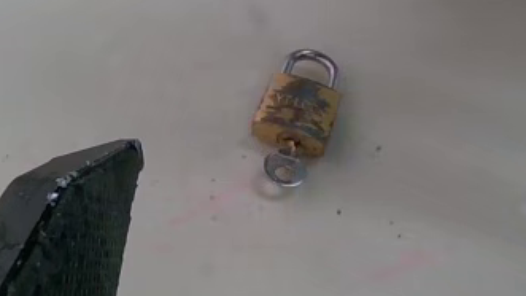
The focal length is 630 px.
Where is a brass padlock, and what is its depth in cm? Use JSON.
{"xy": [296, 112], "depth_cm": 18.7}
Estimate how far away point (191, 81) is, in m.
0.200
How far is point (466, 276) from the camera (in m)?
0.165
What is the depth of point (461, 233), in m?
0.175
